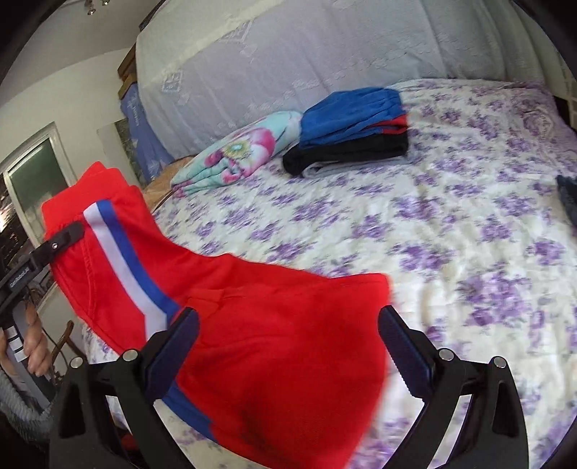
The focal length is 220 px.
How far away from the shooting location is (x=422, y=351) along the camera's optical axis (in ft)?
0.217

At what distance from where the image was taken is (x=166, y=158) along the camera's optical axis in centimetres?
125.9

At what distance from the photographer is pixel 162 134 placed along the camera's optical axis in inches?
41.54

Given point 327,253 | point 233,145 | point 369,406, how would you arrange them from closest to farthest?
point 369,406 → point 327,253 → point 233,145

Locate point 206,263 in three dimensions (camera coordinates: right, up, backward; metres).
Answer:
(-0.113, -0.023, -0.285)

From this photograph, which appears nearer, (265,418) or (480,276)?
(265,418)

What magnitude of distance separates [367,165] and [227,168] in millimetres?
386

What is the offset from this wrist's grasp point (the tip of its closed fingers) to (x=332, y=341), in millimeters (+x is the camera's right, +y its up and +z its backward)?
(28, -29, -11)

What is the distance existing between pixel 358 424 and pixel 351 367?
39 mm

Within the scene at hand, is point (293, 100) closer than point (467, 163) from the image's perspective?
No

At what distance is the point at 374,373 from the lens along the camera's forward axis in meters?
0.116

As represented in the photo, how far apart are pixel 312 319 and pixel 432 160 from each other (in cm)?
37.9

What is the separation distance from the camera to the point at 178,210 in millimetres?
601

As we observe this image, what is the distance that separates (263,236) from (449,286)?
0.836 feet

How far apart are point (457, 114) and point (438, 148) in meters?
0.184

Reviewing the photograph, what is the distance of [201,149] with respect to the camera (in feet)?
3.567

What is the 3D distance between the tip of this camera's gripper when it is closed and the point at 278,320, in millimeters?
40

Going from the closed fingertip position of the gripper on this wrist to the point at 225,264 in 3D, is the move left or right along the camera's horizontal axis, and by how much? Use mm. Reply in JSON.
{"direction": "left", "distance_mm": 85}

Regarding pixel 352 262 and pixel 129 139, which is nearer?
pixel 352 262

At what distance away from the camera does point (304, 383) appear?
0.123m

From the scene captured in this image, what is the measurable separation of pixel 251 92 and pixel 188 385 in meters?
0.998

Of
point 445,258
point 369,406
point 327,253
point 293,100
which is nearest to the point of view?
point 369,406

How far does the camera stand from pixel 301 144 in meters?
0.428

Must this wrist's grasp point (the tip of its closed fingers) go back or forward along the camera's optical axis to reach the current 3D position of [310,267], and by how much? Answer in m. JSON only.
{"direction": "forward", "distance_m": 0.104}

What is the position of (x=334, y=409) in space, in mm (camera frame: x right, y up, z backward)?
(27, -98, -105)

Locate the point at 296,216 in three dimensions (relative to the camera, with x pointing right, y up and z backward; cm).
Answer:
(1.1, 4.6, -34.4)

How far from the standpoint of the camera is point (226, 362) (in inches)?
5.70
